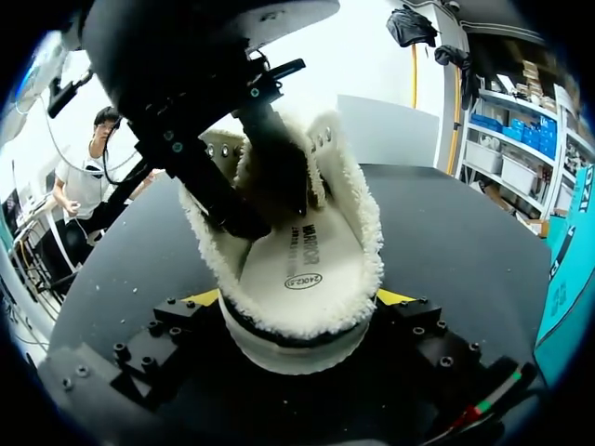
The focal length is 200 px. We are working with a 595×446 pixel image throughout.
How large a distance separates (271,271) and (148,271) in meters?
0.114

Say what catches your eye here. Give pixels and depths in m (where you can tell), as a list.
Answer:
- shoe (280, 317)
- insole (299, 265): 0.102 m

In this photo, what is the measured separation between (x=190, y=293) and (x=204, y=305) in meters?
0.049

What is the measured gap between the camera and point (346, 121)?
0.324 metres

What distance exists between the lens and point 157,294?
10.4 cm

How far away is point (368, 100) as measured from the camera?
30.6cm

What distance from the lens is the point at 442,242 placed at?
0.157 meters

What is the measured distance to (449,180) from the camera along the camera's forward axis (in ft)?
1.089

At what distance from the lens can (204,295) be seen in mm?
87

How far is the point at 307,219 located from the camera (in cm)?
13.7

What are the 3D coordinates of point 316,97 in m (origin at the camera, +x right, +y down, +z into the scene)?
(0.119, -0.955, 1.274)

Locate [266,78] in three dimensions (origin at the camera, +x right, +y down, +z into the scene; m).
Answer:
(-0.017, -0.071, 0.077)

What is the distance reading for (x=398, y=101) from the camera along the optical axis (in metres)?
1.283

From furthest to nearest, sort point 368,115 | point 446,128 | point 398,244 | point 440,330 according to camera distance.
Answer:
point 446,128 → point 368,115 → point 398,244 → point 440,330

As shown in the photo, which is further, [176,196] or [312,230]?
[176,196]

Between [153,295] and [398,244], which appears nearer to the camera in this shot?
[153,295]

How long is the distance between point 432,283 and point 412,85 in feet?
5.523

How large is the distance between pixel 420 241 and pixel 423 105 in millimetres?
2172
